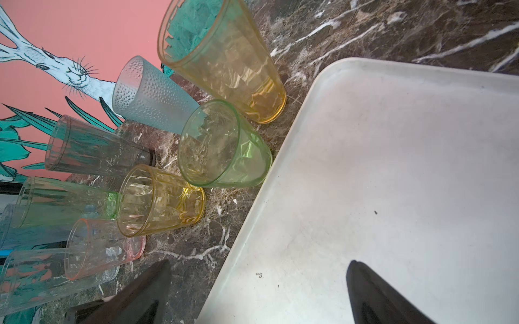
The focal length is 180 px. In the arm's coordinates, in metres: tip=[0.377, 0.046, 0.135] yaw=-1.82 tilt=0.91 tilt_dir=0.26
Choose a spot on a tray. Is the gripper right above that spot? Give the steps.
Tray: at (390, 188)
Going straight down, the gripper lands at: (315, 248)
Gap right in the image ≈ 0.074 m
Gap up in the image ≈ 0.052 m
Image right, in the arm's axes = (cos(yaw), sin(yaw)) = (cos(-1.82), sin(-1.82)) = (-0.247, -0.969)
Image up, in the arm's axes = (-sin(yaw), cos(yaw)) = (0.969, -0.247)
Move = gap right · image right + gap up · image up = 0.074 · (-0.247, -0.969) + 0.052 · (0.969, -0.247) = (0.032, -0.085) m
Goal = tip + move = (0.377, 0.046) + (0.032, -0.085) = (0.409, -0.039) m
Length of the move = √(0.032² + (-0.085)²) = 0.091 m
Lined up (within 0.02 m)? 0.091 ≥ 0.02, so no
